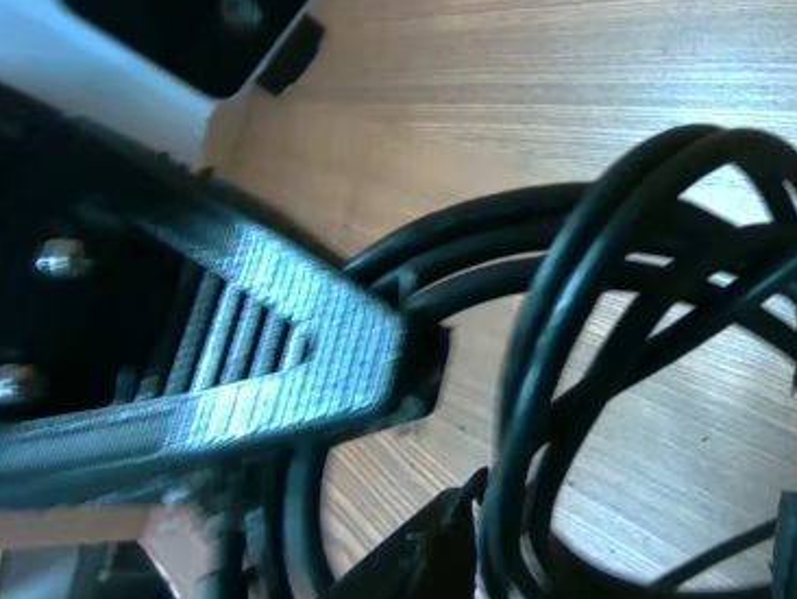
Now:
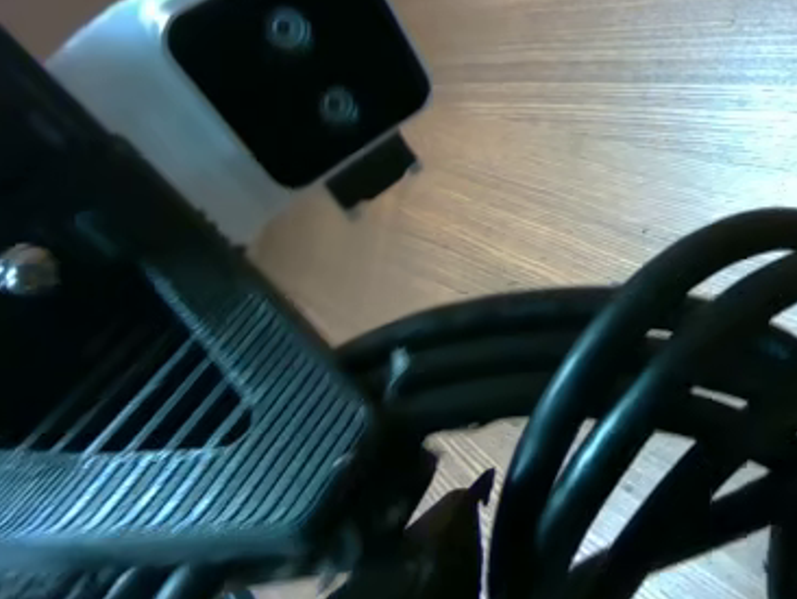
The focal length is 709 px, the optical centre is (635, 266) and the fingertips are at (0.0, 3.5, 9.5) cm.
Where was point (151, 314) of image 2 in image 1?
[184, 267]
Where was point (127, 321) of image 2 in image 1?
[170, 278]
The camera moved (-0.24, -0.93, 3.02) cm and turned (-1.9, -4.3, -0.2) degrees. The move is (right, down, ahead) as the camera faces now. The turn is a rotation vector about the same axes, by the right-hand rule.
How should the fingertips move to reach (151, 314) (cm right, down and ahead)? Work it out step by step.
In image 1: (184, 267)
Lens distortion: small
Without the rotation = (184, 267) rotated by (1.9, 4.3, 0.2) degrees = (255, 243)
Disparity in x = 255 - 151 = 104 px
Pixels from centre = 255 - 635 = -380 px
Depth = (focal length · move right - pixels from centre · move ahead) / disparity = (709 · (-0.24) - (-380) · 3.02) / 104 = (-170.16 - (-1147.6)) / 104 = 977.44 / 104 = 9.4 cm
Right of the camera = (x - centre x) · depth / focal length = (151 - 635) · 9.4 / 709 = -6.4 cm
Down from the camera = (y - centre y) · depth / focal length = (314 - 266) · 9.4 / 709 = 0.6 cm
Offset = (right, down, depth) - fingertips = (-6.4, 0.6, 9.4) - (0.0, 3.5, 9.5) = (-6.4, -2.9, -0.1) cm
If I closed now, would that point be between the fingertips? no
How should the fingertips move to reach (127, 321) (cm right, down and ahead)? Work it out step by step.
In image 1: (170, 278)
Lens distortion: small
Without the rotation = (170, 278) rotated by (1.9, 4.3, 0.2) degrees = (243, 253)
Disparity in x = 243 - 127 = 116 px
Pixels from centre = 243 - 635 = -392 px
Depth = (focal length · move right - pixels from centre · move ahead) / disparity = (709 · (-0.24) - (-392) · 3.02) / 116 = (-170.16 - (-1183.84)) / 116 = 1013.68 / 116 = 8.7 cm
Right of the camera = (x - centre x) · depth / focal length = (127 - 635) · 8.7 / 709 = -6.2 cm
Down from the camera = (y - centre y) · depth / focal length = (321 - 266) · 8.7 / 709 = 0.7 cm
Offset = (right, down, depth) - fingertips = (-6.2, 0.7, 8.7) - (0.0, 3.5, 9.5) = (-6.2, -2.8, -0.8) cm
If I closed now, would that point be between the fingertips? no
